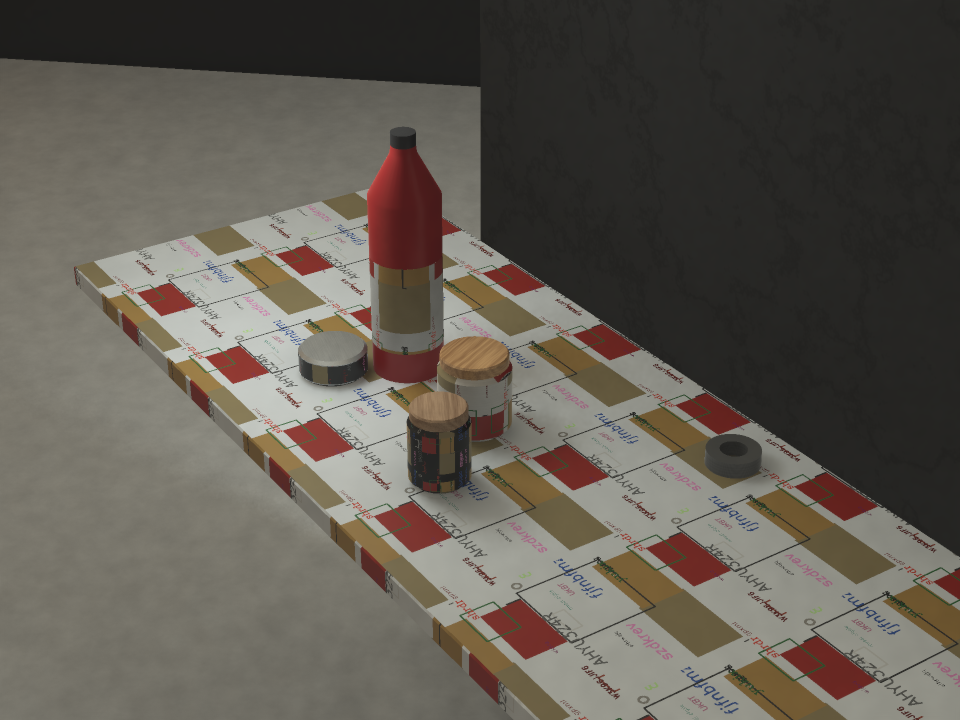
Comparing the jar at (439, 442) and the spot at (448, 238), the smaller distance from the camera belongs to the jar at (439, 442).
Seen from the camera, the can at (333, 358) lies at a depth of 2.11 m.
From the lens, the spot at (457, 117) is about 5.29 m away.
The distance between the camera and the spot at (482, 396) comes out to 1.98 m.
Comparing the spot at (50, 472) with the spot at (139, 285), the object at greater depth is the spot at (50, 472).
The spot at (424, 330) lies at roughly 2.10 m from the camera.
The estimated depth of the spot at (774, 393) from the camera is 2.28 m.
